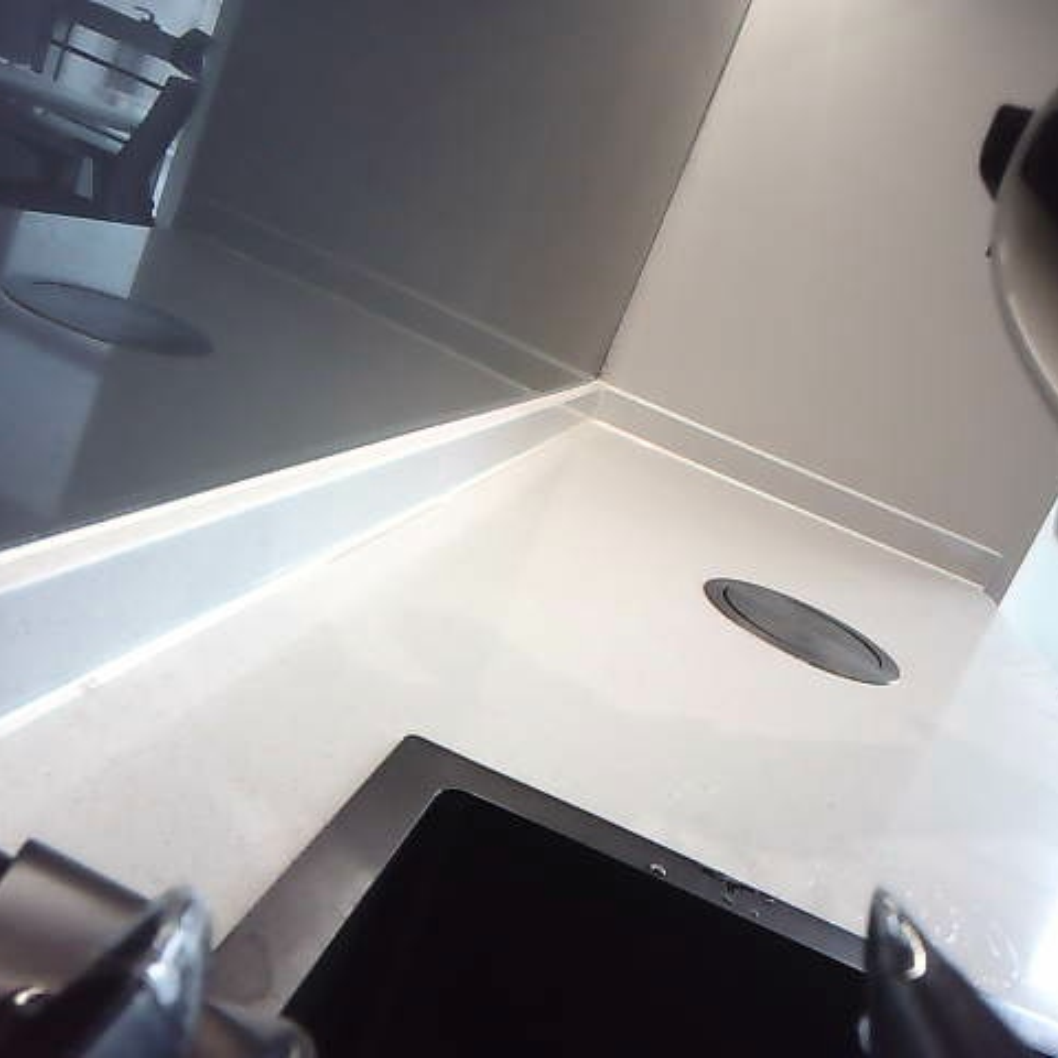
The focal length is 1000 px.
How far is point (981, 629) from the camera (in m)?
1.063
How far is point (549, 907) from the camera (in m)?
0.362
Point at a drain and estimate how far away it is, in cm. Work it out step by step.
Pixel: (794, 627)
Edges: (706, 583), (897, 678)
Size in pixels = √((897 - 706)² + (678 - 583)²) = 213 px
Physical size ≈ 16.4 cm
Depth = focal length × physical size / size in pixels = 1000 × 16.4 / 213 = 77.0 cm
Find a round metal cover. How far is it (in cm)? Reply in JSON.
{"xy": [109, 318], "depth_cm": 32.9}
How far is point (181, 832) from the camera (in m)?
0.307
